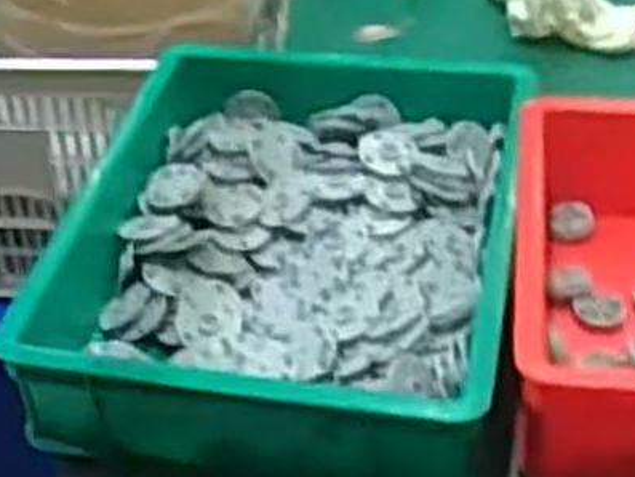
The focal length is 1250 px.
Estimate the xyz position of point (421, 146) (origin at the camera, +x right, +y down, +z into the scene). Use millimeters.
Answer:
(73, -66, 906)

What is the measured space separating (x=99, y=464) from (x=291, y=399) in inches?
4.96

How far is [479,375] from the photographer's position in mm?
656

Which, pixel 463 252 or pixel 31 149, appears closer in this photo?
pixel 463 252

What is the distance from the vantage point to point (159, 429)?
0.70 meters

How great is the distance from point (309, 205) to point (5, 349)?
0.845 ft

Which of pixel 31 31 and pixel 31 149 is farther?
pixel 31 31

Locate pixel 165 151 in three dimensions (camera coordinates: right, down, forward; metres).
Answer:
(-0.114, -0.065, 0.930)

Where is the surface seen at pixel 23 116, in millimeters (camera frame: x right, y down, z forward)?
(-332, -138, 1392)

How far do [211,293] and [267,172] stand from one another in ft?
0.38

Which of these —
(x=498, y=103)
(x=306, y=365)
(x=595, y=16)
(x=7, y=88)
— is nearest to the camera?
(x=306, y=365)

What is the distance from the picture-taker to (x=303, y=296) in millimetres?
812

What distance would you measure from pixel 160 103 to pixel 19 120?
20.12 inches

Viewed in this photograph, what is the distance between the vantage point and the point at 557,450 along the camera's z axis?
0.69 meters

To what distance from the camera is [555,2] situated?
1.13m

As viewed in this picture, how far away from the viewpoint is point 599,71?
113.3cm

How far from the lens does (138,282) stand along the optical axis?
824mm

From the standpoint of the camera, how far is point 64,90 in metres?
1.38

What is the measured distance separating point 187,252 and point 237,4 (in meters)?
0.88

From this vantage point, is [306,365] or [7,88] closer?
[306,365]

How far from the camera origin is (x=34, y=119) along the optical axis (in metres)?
1.39

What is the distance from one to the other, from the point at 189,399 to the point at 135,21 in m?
1.08

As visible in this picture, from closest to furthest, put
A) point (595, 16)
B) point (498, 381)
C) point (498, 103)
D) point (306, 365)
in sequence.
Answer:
point (498, 381), point (306, 365), point (498, 103), point (595, 16)
